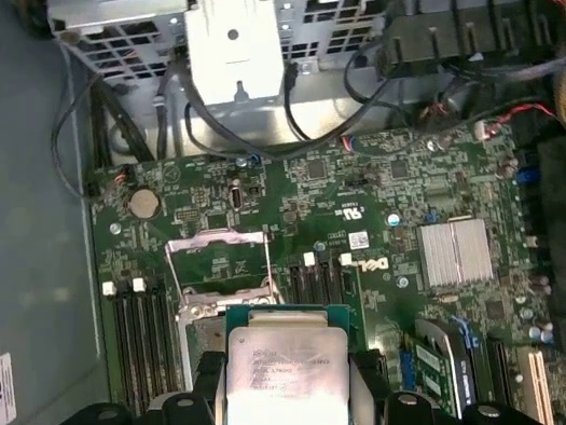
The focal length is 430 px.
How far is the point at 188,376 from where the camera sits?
28.9cm

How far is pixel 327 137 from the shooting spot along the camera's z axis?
29.5 cm

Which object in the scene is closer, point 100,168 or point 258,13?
point 258,13

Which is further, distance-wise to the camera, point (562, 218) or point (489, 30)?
point (562, 218)

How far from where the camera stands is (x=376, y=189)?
303mm

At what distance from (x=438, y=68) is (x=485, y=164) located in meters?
0.092

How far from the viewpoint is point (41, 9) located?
8.98 inches

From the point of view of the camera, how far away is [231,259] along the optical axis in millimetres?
298

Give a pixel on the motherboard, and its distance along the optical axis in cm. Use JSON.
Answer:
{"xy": [397, 200], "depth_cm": 30.4}

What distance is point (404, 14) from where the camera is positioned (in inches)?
9.19

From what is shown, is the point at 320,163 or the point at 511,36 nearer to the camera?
the point at 511,36

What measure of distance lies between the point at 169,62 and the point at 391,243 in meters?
0.198

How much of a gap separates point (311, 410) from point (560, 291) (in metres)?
0.222

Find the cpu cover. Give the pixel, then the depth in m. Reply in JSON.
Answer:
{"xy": [216, 241], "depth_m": 0.297}

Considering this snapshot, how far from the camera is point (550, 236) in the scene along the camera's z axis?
0.276 meters

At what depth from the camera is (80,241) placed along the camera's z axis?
0.281m

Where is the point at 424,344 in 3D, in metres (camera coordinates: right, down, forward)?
(0.085, 0.079, 0.262)

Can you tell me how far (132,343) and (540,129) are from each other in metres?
0.307

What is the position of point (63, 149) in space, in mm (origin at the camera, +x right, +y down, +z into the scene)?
(-143, -41, 271)
